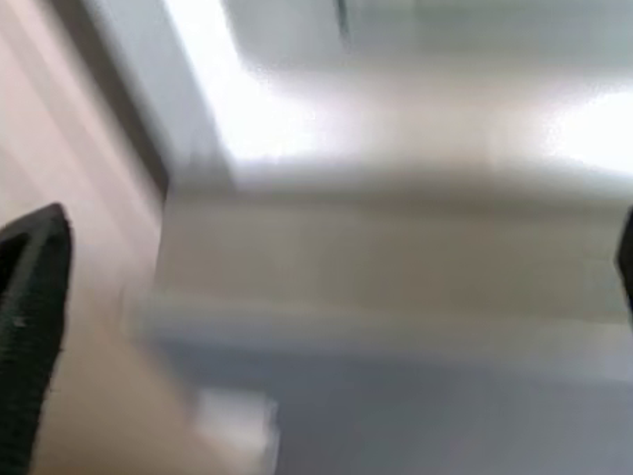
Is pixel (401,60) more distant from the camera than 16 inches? Nope.
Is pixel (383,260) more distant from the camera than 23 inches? Nope.
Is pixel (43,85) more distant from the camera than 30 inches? Nope.
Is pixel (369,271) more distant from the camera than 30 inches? Nope.
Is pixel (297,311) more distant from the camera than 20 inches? Nope.
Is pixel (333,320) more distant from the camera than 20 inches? Nope.
